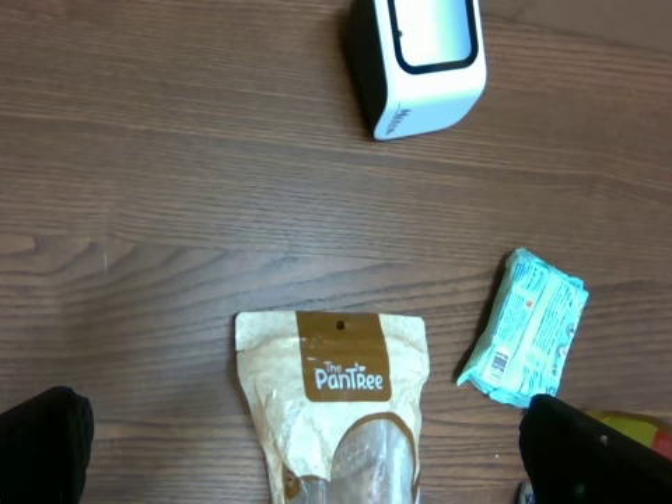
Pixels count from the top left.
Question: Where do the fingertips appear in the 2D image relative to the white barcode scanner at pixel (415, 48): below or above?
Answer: Below.

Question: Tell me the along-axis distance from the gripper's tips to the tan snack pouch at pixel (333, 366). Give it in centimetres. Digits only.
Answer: 17.8

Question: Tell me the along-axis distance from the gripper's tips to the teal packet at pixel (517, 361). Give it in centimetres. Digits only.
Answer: 21.5

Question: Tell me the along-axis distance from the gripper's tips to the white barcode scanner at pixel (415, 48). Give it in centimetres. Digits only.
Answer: 29.4

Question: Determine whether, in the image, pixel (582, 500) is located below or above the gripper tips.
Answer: Below.

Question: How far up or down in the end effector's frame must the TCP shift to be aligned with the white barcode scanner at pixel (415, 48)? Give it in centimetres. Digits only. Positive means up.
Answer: +6.1

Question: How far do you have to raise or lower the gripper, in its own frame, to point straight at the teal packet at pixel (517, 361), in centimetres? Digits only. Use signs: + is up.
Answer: -16.3

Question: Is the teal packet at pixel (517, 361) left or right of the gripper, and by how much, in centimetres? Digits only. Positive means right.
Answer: +17.1

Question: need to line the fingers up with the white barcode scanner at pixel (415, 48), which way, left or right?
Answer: right

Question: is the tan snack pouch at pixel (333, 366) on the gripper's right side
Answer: Yes.

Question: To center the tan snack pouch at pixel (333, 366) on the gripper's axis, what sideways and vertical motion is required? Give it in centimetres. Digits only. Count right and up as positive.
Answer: (+2.2, -13.7)

